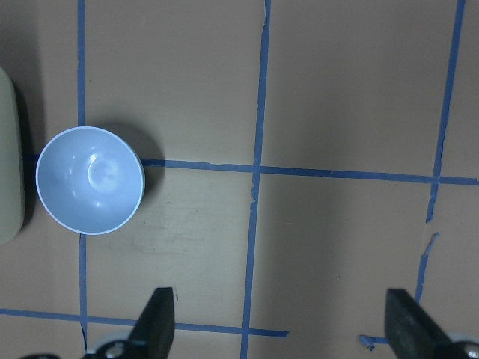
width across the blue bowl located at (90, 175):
14 cm
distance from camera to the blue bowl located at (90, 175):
48 cm
